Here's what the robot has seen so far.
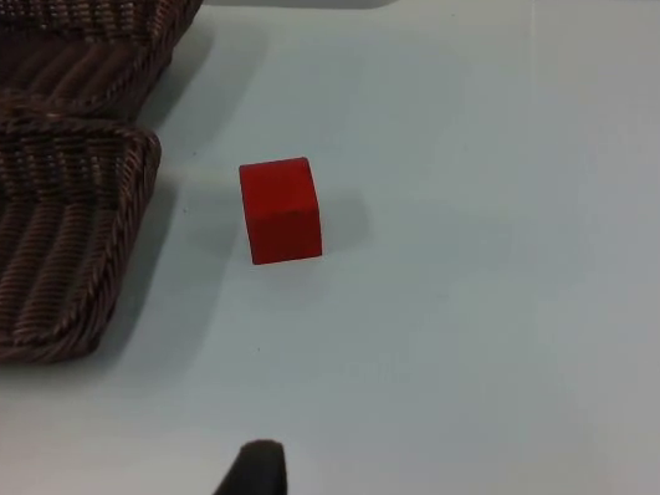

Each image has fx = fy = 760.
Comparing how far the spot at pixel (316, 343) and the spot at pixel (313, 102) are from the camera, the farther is the spot at pixel (313, 102).
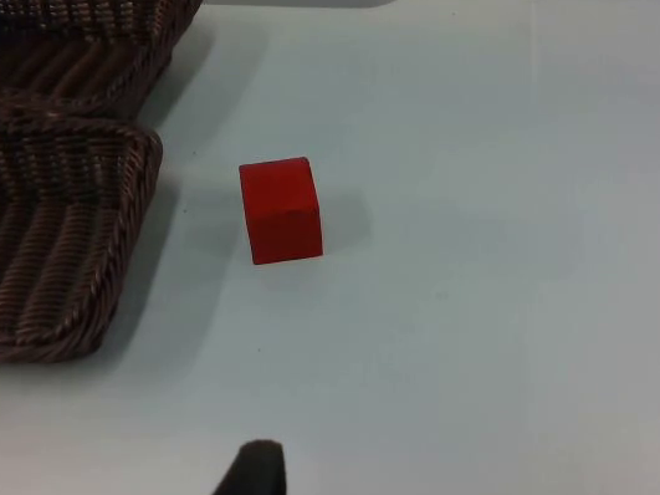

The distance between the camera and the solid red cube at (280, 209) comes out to 479 mm.
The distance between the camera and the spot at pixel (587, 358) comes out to 453 mm.
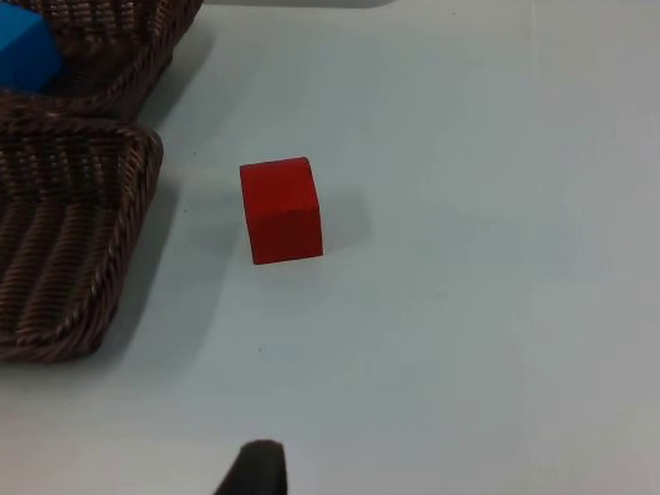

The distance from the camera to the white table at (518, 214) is 537 mm.
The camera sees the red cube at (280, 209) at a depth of 479 mm.
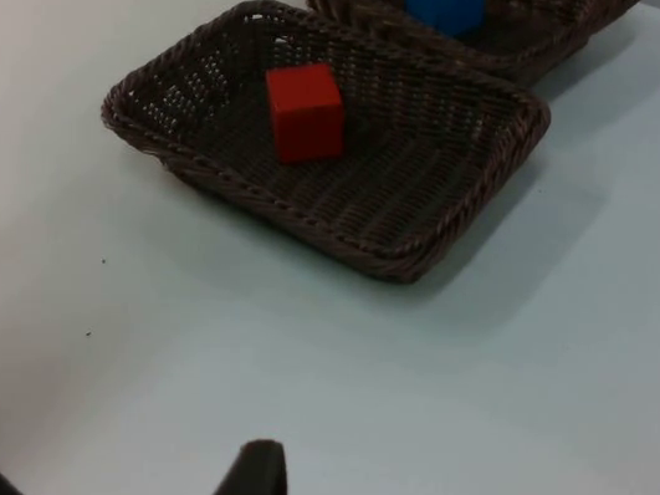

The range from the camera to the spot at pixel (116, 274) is 530 mm.
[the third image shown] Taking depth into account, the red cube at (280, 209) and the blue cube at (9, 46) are 278 mm apart.
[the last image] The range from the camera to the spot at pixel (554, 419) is 430 mm.
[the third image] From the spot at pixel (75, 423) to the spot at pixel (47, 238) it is 148 mm.
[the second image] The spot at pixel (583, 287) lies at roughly 490 mm from the camera.
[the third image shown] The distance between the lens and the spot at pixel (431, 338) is 467 mm.
